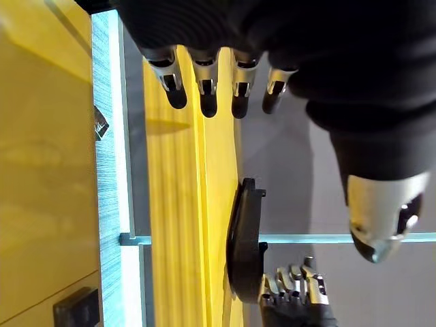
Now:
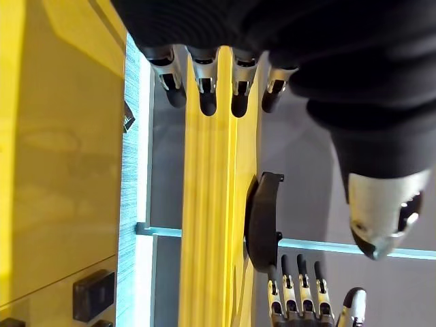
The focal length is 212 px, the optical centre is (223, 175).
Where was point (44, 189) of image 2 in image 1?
[10, 208]
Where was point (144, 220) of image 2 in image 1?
[128, 230]
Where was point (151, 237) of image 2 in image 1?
[137, 247]
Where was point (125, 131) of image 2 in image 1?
[99, 138]
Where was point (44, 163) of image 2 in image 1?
[8, 180]
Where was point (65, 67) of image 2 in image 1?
[24, 75]
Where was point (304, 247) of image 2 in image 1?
[290, 242]
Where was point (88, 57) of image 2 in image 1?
[50, 63]
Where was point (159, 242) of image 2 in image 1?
[145, 252]
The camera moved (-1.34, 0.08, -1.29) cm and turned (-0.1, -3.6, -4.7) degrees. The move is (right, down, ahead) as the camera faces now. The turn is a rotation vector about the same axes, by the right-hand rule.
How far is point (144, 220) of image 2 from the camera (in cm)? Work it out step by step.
Match in image 1: (128, 230)
Lens distortion: small
Without the rotation = (128, 230) rotated by (0.1, 3.6, 4.7) degrees = (140, 221)
Parallax in x = 140 - 144 = -4 px, too small to triangulate
Estimated depth ≈ 89.9 cm
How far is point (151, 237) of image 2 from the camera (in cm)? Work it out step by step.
Match in image 1: (137, 247)
Lens distortion: small
Without the rotation = (137, 247) rotated by (0.1, 3.6, 4.7) degrees = (147, 238)
Parallax in x = 147 - 151 = -4 px, too small to triangulate
Estimated depth ≈ 91.8 cm
